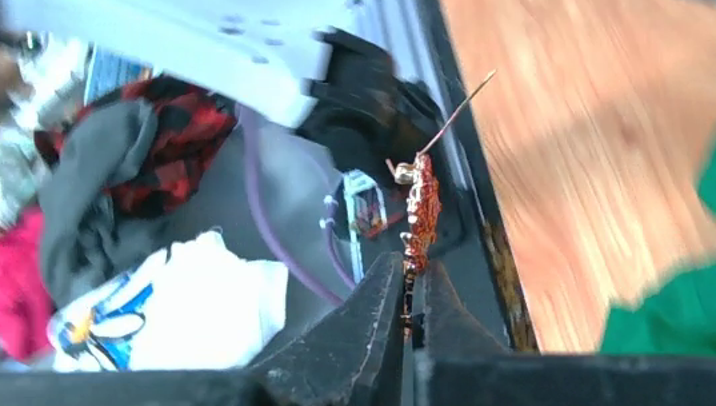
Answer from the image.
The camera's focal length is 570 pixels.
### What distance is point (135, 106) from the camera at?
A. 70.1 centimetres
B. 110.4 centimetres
A. 70.1 centimetres

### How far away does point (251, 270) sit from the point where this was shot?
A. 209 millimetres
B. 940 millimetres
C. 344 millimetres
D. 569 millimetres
D. 569 millimetres

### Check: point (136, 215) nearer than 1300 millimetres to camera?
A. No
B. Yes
B. Yes

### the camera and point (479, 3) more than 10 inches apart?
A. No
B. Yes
B. Yes

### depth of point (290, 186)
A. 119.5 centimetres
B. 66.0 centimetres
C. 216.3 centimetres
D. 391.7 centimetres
B. 66.0 centimetres

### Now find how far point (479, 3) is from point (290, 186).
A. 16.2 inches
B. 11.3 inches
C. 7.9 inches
B. 11.3 inches

